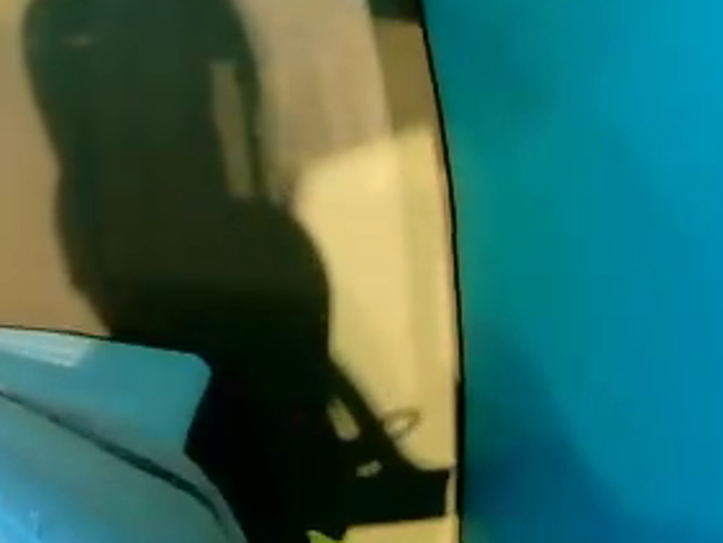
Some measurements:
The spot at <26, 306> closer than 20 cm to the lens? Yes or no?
Yes
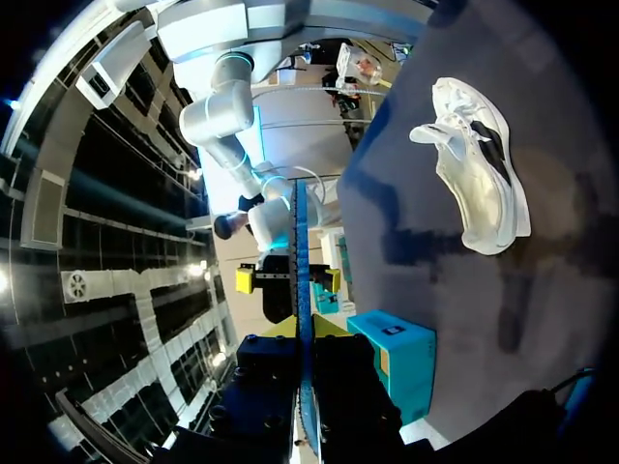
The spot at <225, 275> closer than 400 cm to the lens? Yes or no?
Yes
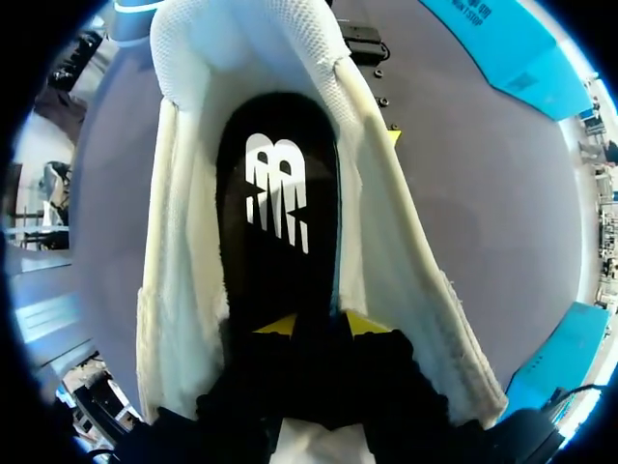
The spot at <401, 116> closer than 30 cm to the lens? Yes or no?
Yes
